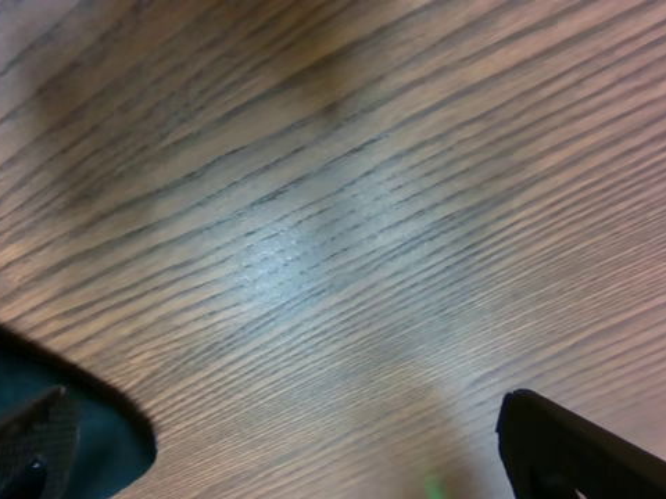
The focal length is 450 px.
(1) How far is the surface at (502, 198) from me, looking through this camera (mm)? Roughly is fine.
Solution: 158 mm
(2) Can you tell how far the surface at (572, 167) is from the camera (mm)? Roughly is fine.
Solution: 156 mm
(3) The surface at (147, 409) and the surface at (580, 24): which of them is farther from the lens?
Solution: the surface at (147, 409)
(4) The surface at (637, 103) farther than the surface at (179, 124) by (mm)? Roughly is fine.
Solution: 26 mm
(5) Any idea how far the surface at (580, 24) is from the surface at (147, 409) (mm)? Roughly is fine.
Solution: 205 mm
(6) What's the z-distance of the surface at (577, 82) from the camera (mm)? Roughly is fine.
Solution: 138 mm
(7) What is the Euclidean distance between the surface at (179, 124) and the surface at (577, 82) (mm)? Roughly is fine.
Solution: 116 mm
